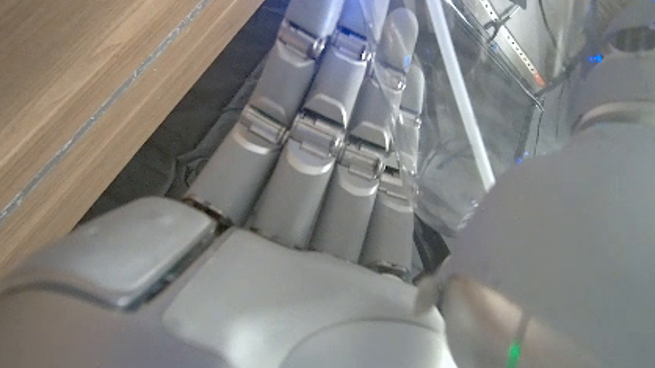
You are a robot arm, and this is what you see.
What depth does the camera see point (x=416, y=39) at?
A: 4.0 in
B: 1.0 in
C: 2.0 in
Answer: A
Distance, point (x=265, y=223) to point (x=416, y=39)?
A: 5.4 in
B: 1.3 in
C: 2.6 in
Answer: C
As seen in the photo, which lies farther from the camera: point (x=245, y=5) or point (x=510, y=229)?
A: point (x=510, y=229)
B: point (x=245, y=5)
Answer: B
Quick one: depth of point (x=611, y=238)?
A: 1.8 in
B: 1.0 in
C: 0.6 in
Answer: A
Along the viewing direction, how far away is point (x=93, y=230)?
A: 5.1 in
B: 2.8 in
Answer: B
